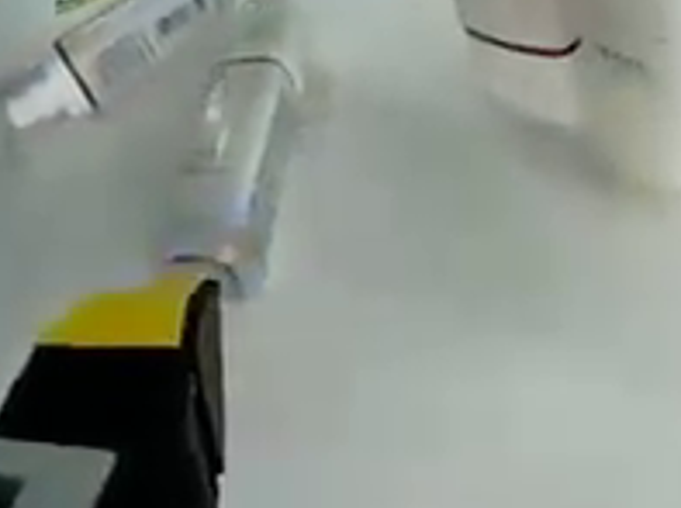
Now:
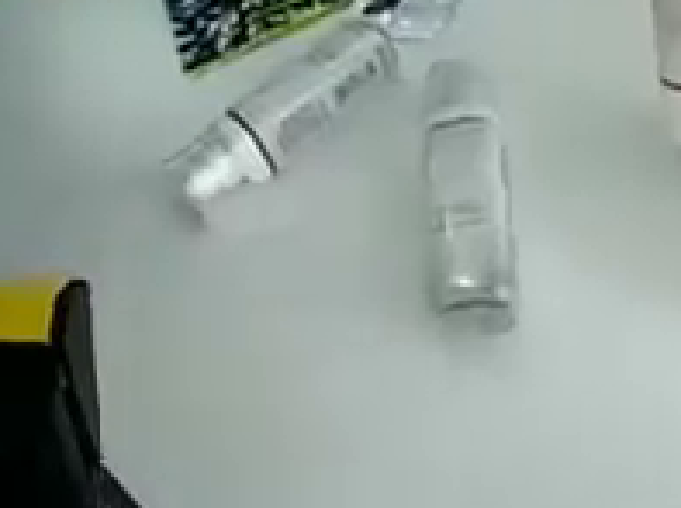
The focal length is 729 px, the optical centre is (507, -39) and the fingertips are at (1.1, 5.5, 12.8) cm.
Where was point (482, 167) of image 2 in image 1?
[249, 113]
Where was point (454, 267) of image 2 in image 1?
[183, 218]
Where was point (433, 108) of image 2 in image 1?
[231, 47]
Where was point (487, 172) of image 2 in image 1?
[253, 119]
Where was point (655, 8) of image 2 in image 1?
out of view
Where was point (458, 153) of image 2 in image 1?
[232, 96]
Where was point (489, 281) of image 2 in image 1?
[214, 238]
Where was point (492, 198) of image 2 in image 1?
[248, 148]
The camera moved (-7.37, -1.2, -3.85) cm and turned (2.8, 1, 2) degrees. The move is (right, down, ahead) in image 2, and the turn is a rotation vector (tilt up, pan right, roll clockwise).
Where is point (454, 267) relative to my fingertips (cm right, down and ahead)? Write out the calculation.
In image 1: (183, 218)
Lens distortion: too large to triangulate
Estimated depth ≈ 21.5 cm
Right of the camera ≈ -1.7 cm
Down from the camera ≈ 9.7 cm
Offset = (right, down, depth) − fingertips = (-1.7, 9.7, 21.5) − (1.1, 5.5, 12.8) = (-2.8, 4.2, 8.7) cm
Would the fingertips close on that exact spot? no
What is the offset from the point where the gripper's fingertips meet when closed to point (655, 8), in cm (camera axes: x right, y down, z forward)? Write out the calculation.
In image 1: out of view, so can't triangulate
Estimated depth ≈ 25.1 cm
Right of the camera = (x − centre x) × depth / focal length = (655 − 507) × 25.1 / 729 = 5.1 cm
Down from the camera = (y − centre y) × depth / focal length = (8 − (-39)) × 25.1 / 729 = 1.6 cm
Offset = (right, down, depth) − fingertips = (5.1, 1.6, 25.1) − (1.1, 5.5, 12.8) = (4.0, -3.9, 12.3) cm
Would the fingertips close on that exact spot? no
